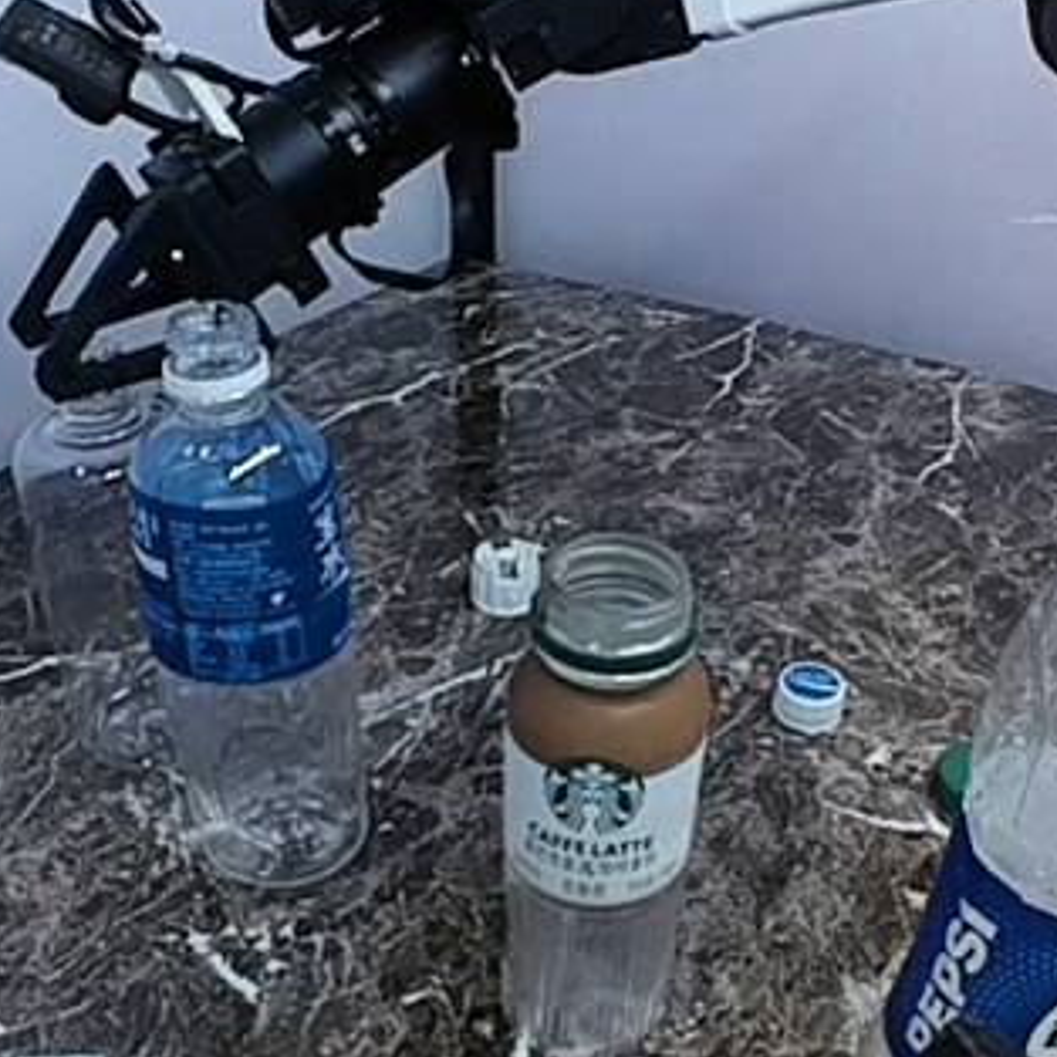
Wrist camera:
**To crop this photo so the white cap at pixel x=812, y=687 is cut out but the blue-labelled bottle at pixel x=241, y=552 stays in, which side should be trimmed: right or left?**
right

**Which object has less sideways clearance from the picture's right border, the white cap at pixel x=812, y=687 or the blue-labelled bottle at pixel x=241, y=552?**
the white cap

